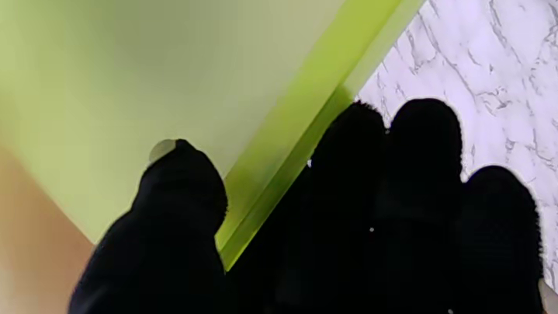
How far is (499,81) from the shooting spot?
344 millimetres

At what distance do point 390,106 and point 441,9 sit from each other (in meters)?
0.232

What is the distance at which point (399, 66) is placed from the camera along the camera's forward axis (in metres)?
0.506

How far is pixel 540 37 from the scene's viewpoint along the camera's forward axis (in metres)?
0.282

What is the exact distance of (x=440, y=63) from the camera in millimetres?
416

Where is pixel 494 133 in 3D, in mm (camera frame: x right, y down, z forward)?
(194, -21, 384)

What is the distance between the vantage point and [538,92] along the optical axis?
30.7 cm

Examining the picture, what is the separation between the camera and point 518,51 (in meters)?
0.307

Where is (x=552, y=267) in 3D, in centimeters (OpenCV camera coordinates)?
(26.2, 10.6, 39.6)

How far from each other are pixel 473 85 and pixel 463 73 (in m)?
0.015

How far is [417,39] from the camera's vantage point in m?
0.432

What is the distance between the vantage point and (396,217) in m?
0.109

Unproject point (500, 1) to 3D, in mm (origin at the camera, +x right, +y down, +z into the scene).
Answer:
(153, -106, 300)

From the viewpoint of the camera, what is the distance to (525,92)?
1.054ft

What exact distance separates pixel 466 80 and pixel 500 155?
0.076m
